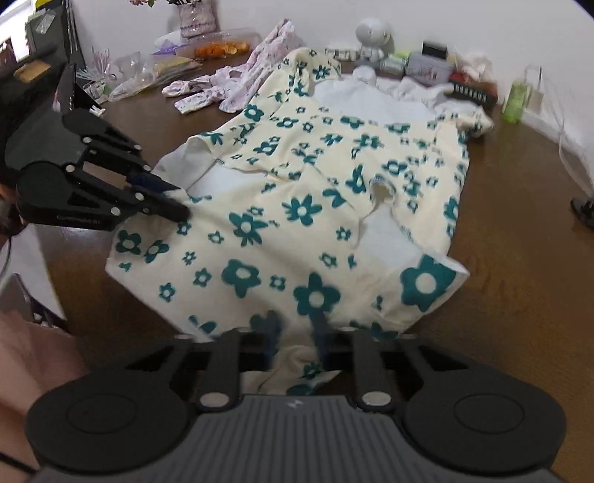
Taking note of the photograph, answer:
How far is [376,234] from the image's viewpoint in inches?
7.51

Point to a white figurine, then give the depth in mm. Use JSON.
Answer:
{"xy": [371, 37], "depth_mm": 476}

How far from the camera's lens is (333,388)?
0.436ft

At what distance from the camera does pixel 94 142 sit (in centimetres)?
16.6

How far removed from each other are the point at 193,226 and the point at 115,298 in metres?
0.089

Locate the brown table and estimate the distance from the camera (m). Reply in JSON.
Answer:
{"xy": [520, 268], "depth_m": 0.183}

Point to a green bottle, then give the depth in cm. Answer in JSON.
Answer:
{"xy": [514, 100], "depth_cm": 35.5}

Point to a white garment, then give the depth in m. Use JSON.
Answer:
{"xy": [375, 100], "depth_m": 0.361}

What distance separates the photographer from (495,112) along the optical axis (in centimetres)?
39.9

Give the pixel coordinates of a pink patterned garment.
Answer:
(238, 82)

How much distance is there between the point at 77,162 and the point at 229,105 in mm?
273

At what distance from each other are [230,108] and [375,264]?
12.98 inches

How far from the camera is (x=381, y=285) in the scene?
0.163m

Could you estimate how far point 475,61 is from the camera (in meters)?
0.376

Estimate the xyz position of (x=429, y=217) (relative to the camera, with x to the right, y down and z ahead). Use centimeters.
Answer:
(10.9, -3.0, 21.1)

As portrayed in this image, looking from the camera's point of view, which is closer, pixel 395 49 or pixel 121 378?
pixel 121 378

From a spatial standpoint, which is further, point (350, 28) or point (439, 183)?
point (350, 28)

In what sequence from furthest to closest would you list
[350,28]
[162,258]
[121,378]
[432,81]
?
[350,28] → [432,81] → [162,258] → [121,378]

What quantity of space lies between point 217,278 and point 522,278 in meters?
0.242

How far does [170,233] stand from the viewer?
20.5cm

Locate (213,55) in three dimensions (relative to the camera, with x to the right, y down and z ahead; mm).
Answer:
(-266, -625, 689)

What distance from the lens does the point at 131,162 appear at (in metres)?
0.187
